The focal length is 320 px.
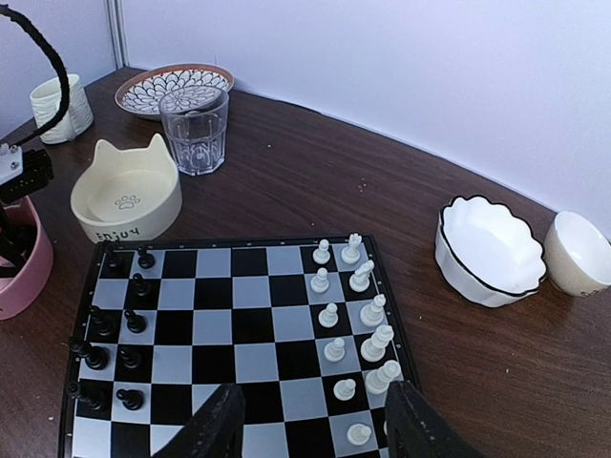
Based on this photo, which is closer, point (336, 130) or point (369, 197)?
point (369, 197)

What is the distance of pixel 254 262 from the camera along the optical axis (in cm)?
28.9

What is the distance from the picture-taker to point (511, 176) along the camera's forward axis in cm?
46.9

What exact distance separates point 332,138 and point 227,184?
0.185m

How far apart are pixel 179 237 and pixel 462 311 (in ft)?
0.978

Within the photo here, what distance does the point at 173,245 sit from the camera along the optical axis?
289 millimetres

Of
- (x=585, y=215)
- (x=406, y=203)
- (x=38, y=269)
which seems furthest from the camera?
(x=585, y=215)

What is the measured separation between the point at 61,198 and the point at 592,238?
27.54 inches

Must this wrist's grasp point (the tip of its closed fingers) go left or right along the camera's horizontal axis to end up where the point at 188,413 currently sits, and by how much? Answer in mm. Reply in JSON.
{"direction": "left", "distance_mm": 87}

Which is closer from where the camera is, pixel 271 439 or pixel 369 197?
pixel 271 439

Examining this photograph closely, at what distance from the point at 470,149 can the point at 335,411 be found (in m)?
0.445

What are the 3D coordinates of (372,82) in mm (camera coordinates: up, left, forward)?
(231, -100, 480)

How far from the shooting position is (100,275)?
0.254 meters

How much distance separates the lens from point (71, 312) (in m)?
0.238

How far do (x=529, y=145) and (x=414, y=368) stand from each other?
40.4 cm

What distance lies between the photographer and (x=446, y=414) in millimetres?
223

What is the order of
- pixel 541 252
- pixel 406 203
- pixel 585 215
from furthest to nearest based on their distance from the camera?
pixel 585 215 > pixel 406 203 > pixel 541 252

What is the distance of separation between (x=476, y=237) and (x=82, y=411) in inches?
17.02

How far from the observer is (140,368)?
0.206 metres

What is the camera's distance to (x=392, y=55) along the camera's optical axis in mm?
439

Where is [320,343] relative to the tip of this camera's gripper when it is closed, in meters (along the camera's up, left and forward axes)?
(-0.037, -0.006, 0.151)

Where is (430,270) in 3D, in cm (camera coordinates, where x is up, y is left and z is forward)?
(-4.7, -12.7, 32.7)

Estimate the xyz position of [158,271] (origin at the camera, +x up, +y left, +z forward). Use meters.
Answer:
(-0.040, 0.137, 0.267)

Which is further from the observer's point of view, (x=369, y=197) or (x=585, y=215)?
(x=585, y=215)

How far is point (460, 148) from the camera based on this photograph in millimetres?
482

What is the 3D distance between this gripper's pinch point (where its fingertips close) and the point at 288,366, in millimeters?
145

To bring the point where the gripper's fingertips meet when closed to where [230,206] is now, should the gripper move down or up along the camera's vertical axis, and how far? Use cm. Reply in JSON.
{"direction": "up", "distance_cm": 7.7}
